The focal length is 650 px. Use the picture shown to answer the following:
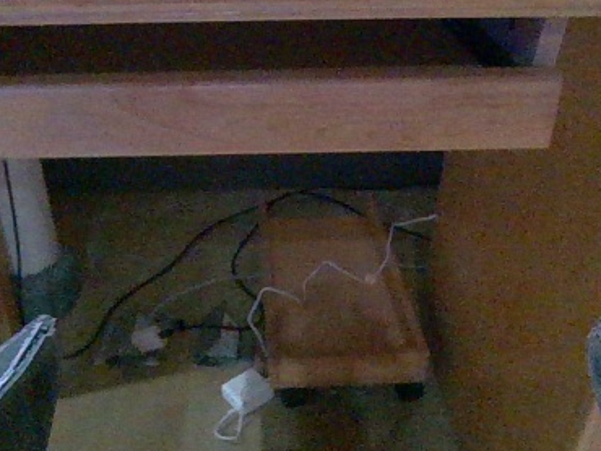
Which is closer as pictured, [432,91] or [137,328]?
[432,91]

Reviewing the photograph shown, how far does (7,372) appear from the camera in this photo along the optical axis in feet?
0.272

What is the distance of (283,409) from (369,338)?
177 mm

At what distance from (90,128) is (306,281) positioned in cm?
78.5

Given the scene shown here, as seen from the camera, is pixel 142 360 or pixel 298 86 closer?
pixel 298 86

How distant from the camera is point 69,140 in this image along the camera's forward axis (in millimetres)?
371

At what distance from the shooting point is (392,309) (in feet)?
3.518

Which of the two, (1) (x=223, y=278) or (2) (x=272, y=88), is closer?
(2) (x=272, y=88)

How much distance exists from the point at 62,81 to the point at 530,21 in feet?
0.893

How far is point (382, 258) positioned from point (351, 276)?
0.267 feet

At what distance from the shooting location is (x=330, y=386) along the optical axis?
1068 millimetres

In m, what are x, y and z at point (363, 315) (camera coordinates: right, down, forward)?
(0.100, 0.145, 1.061)

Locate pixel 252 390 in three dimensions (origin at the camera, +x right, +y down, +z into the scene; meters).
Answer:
(-0.078, 0.264, 1.049)

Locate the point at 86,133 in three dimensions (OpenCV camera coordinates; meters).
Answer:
(-0.125, -0.054, 0.369)

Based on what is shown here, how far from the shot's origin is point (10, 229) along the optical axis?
3.602ft

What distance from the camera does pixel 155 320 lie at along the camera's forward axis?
1.187 meters

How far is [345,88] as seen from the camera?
36.7cm

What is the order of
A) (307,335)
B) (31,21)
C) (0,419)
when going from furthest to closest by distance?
(307,335)
(31,21)
(0,419)

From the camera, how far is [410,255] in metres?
1.312

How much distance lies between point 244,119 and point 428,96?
0.107 metres

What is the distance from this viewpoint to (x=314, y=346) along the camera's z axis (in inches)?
39.50

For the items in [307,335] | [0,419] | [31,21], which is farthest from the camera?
[307,335]
